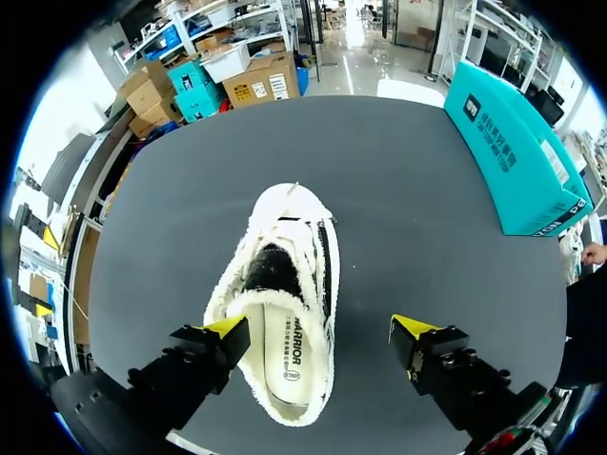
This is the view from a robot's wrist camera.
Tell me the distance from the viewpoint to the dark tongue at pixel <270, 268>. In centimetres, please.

11.8 centimetres.

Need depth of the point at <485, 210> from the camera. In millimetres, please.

218 millimetres.

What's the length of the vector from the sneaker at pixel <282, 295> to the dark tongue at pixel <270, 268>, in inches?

0.8 inches.

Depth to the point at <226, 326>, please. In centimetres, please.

8.4 centimetres.

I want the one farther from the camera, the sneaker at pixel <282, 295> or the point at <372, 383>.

The point at <372, 383>.

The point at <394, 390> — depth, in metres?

0.150 metres.

